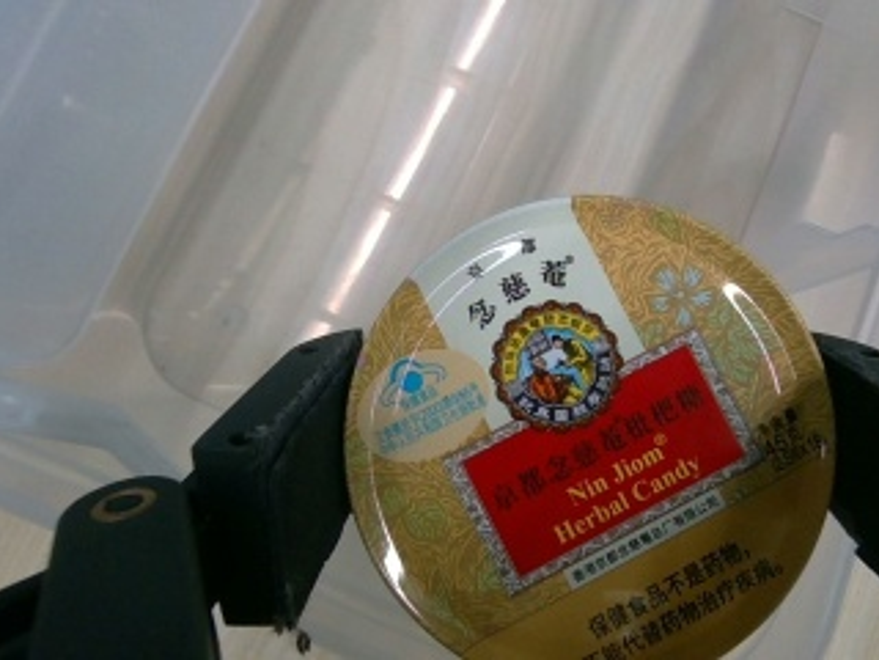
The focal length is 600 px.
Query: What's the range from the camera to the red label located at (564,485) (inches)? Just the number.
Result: 3.2
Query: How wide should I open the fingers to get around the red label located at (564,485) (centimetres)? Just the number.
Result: 1.4
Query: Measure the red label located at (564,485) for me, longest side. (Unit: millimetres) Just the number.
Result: 34
